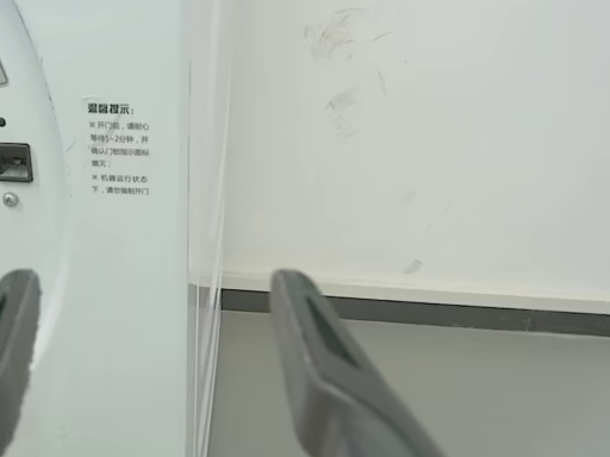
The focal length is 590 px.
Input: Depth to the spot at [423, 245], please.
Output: 99.5 cm.
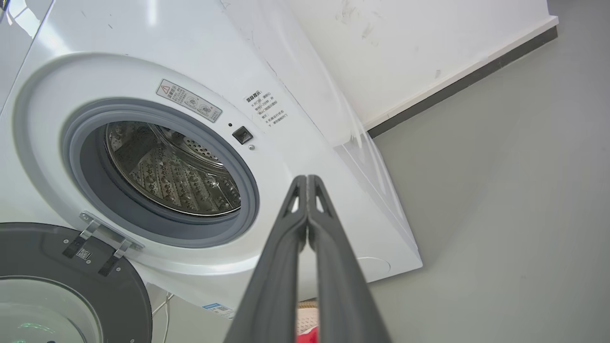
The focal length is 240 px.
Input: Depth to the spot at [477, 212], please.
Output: 53.6 cm.
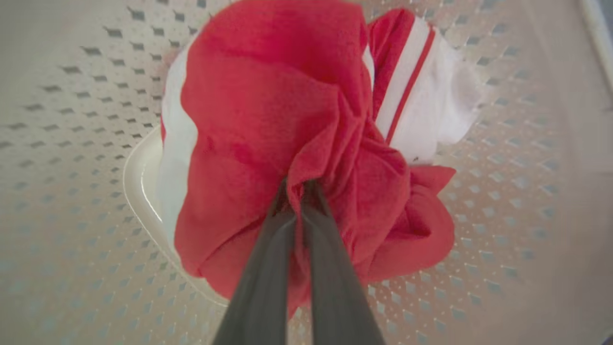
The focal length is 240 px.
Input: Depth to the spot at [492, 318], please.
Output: 12.2 cm.
